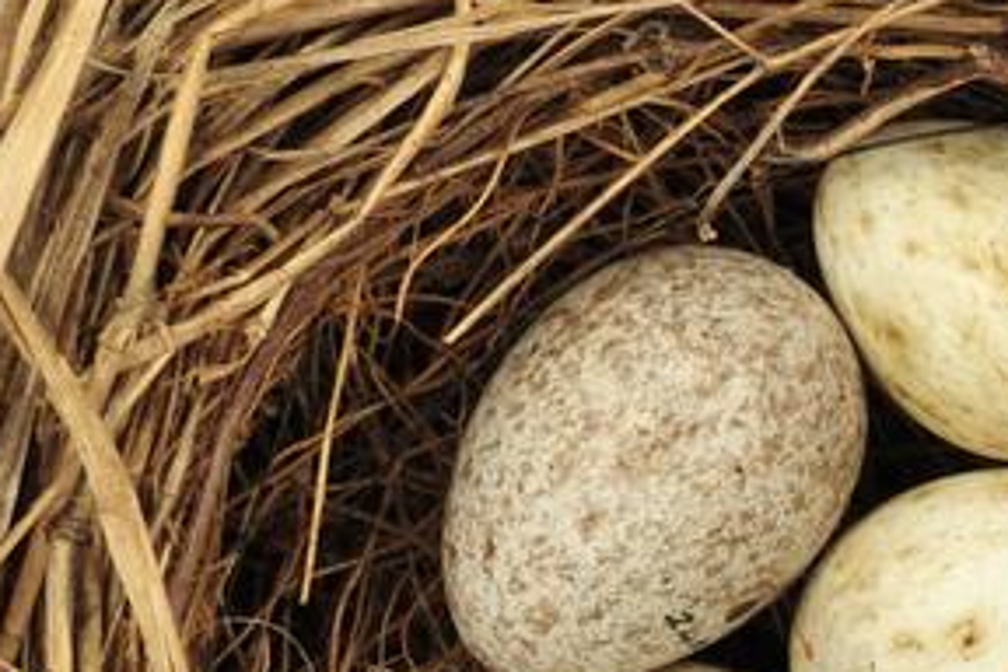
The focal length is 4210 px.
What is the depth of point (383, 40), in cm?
18.7
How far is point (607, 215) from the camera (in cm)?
20.4
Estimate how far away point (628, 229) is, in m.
0.20
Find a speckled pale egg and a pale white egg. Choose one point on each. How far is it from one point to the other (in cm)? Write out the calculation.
Speckled pale egg: pixel (649, 467), depth ≈ 19.1 cm
Pale white egg: pixel (978, 621), depth ≈ 19.5 cm
Difference in the image plane ≈ 1.7 cm
Depth difference = 19.5 - 19.1 = 0.4 cm
Total distance = √(difference in the image plane² + depth difference²) = √(1.7² + 0.4²) = 1.7 cm
